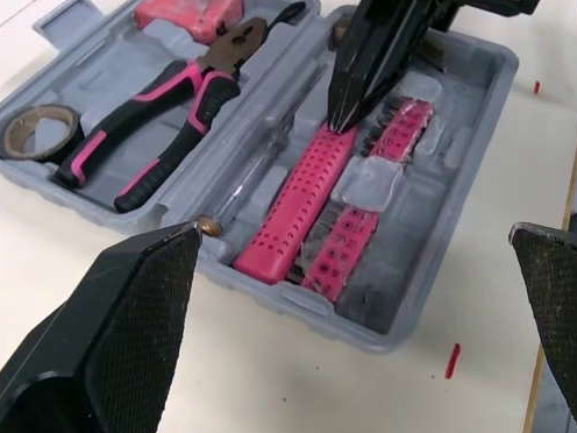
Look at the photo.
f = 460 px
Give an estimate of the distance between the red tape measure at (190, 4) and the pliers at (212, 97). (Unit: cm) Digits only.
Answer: 8.8
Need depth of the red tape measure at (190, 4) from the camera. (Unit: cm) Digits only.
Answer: 30.0
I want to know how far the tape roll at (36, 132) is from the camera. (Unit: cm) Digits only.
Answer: 25.8
